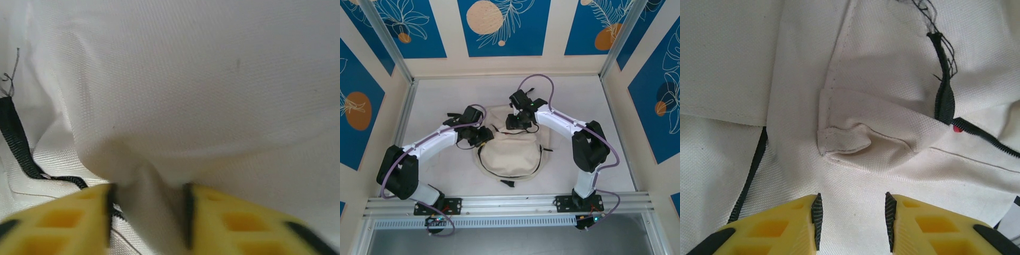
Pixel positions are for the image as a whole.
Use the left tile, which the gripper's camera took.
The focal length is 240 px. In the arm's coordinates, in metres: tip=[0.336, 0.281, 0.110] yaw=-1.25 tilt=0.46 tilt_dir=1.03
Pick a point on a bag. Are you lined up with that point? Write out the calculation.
Bag: at (196, 57)
Spot straight below the gripper: (155, 188)
Error right in the picture ≈ 0.014 m
Error up in the picture ≈ 0.055 m
Picture right, in the arm's axes = (cos(yaw), sin(yaw)) = (cos(-1.25), sin(-1.25)) = (0.315, -0.949)
Picture up, in the arm's axes = (-sin(yaw), cos(yaw)) = (0.949, 0.315)
Move = error right × picture right + error up × picture up = 0.014 × (0.315, -0.949) + 0.055 × (0.949, 0.315) = (0.057, 0.004) m
Goal = tip + move = (0.336, 0.281) + (0.057, 0.004) = (0.393, 0.285) m
Length of the move = √(0.057² + 0.004²) = 0.057 m
Lined up (within 0.02 m)? 0.057 ≥ 0.02, so no
